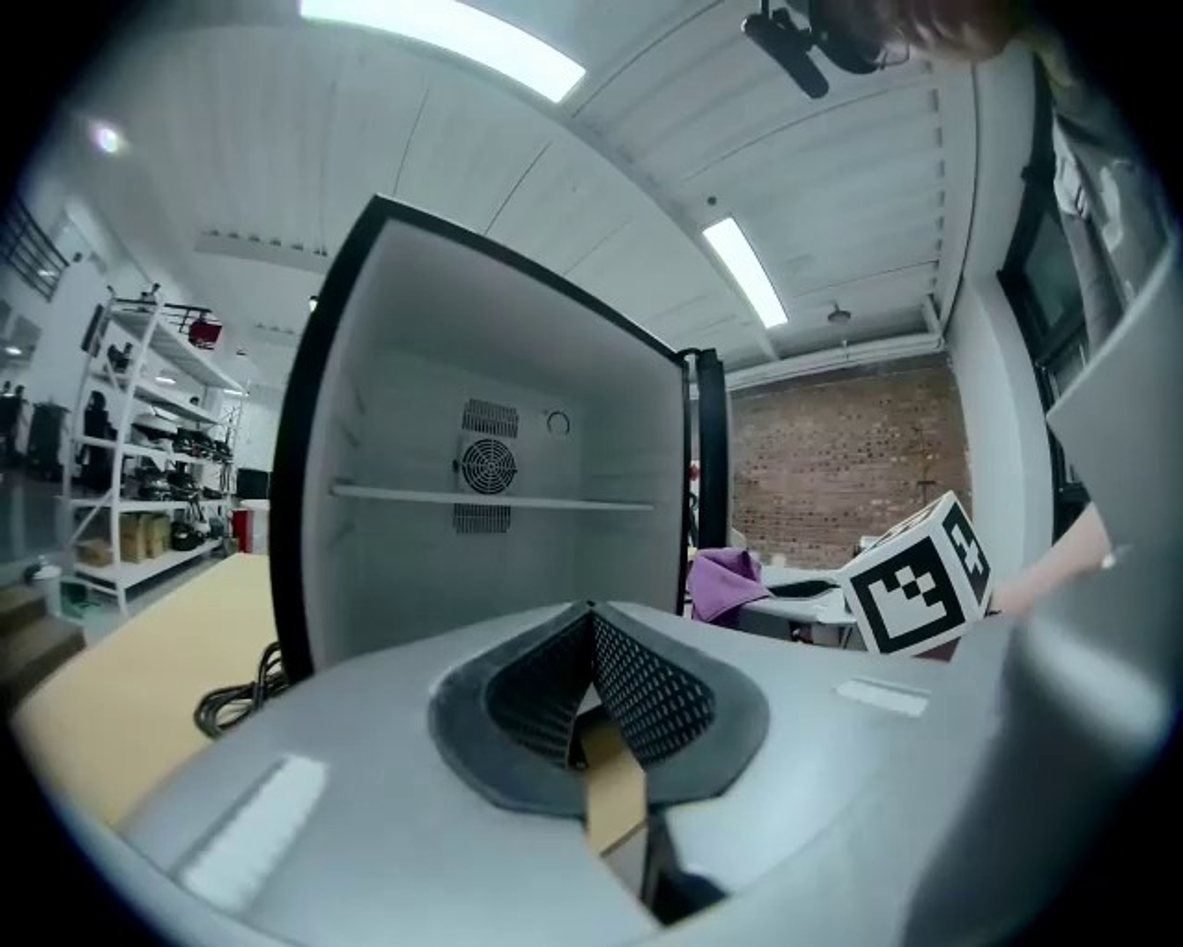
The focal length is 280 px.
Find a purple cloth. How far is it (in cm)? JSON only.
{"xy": [725, 578], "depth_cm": 23.3}
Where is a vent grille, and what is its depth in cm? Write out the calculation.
Pixel: (483, 415)
Endpoints: (465, 413), (516, 423)
Size in pixels = √((516 - 465)² + (423 - 413)²) = 52 px
Actual size ≈ 7.9 cm
Distance from the camera = focal length × actual size / size in pixels = 280 × 7.9 / 52 = 42.5 cm
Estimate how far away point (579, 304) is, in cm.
25.9
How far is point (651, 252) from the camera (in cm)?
178.5
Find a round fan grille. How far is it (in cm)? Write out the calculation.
Pixel: (487, 465)
Endpoints: (469, 448), (508, 487)
Size in pixels = √((508 - 469)² + (487 - 448)²) = 55 px
Actual size ≈ 8.1 cm
Distance from the camera = focal length × actual size / size in pixels = 280 × 8.1 / 55 = 41.2 cm
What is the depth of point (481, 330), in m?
0.288
